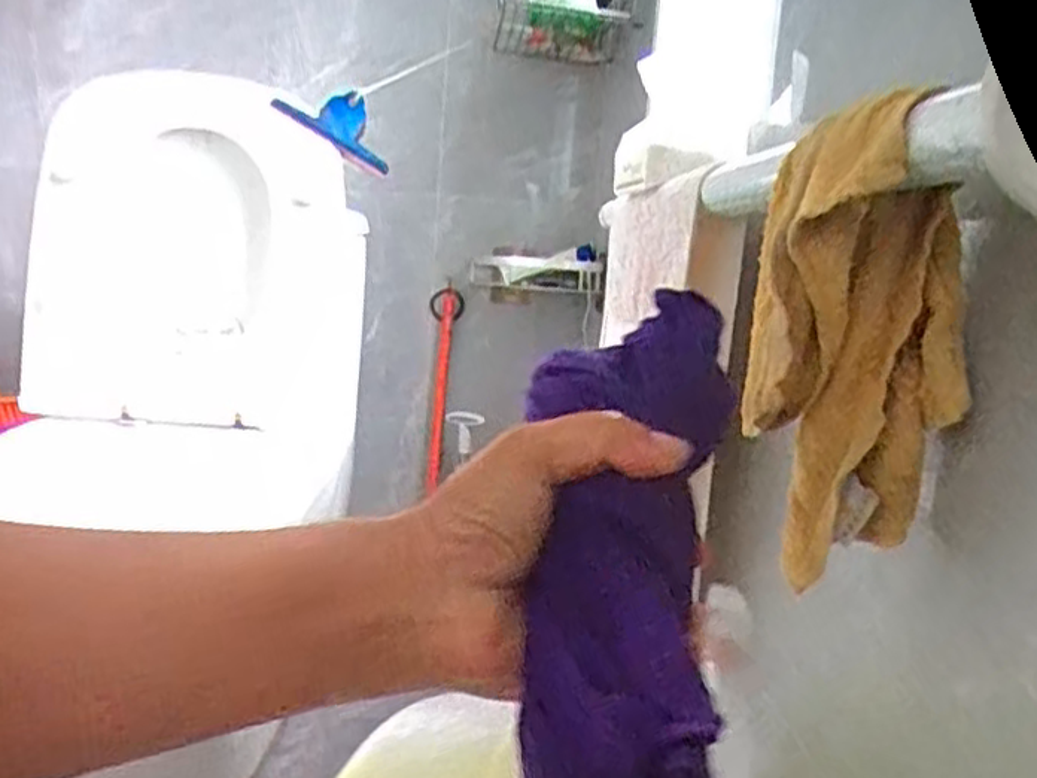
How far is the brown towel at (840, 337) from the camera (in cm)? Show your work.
Opposite edges: (860, 101), (883, 548)
Real size ≈ 20.6 cm
Apparent size = √((883 - 860)² + (548 - 101)²) = 448 px
Focal length ≈ 920 px
Distance = focal length · real size / apparent size = 920 · 20.6 / 448 = 42.3 cm
